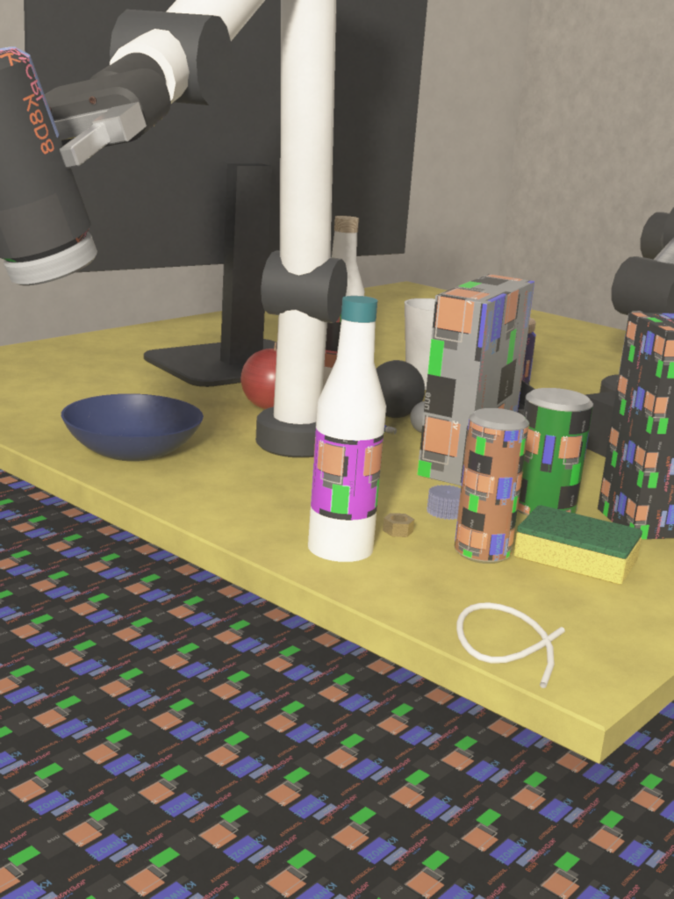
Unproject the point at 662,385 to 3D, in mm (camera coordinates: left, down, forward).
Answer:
(-302, -59, 1026)

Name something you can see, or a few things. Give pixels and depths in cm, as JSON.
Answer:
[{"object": "bottle", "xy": [348, 442], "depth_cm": 94.8}, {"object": "ball", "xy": [400, 387], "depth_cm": 135.1}]

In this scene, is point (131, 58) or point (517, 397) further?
point (517, 397)

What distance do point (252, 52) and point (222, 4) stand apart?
55.3cm

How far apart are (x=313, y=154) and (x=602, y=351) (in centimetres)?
84.4

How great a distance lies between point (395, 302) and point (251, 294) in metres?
0.592

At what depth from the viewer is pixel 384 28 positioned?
1552 millimetres

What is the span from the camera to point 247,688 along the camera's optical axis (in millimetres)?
2525

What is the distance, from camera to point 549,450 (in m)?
1.082

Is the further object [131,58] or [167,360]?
[167,360]

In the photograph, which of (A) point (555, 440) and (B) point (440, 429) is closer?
(A) point (555, 440)

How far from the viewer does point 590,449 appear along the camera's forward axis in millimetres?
1327

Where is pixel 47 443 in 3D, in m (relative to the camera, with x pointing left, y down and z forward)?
(0.319, -0.006, 1.217)

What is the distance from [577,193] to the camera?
205.23 inches

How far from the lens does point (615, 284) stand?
4.783 ft

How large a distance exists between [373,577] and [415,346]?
1.989ft

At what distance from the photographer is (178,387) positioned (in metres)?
1.452

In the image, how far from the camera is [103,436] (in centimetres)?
113.3
